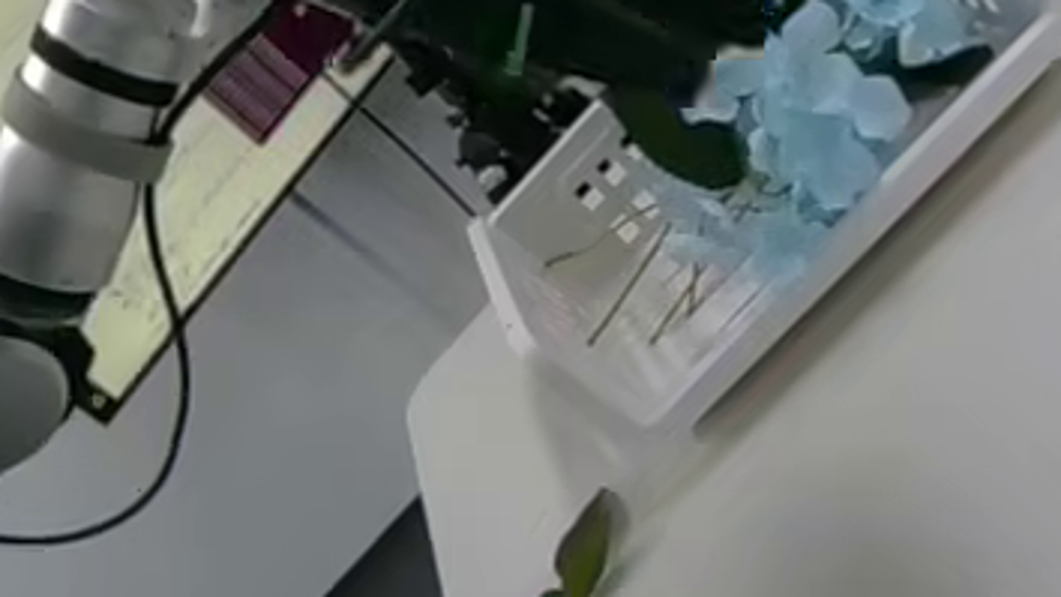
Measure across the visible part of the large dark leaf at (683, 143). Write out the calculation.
Physical size: about 8.2 cm
Endpoints: (612, 109), (745, 173)
Size in pixels = sqrt((745 - 612)^2 + (173 - 109)^2) = 148 px
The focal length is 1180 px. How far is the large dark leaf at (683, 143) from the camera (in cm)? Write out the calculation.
Distance = focal length * physical size / size in pixels = 1180 * 8.2 / 148 = 65.4 cm
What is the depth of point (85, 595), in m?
2.695
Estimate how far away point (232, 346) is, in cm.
252.2
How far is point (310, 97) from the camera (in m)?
2.116
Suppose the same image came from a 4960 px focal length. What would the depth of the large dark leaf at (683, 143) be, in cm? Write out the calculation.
Distance = focal length * physical size / size in pixels = 4960 * 8.2 / 148 = 274.8 cm
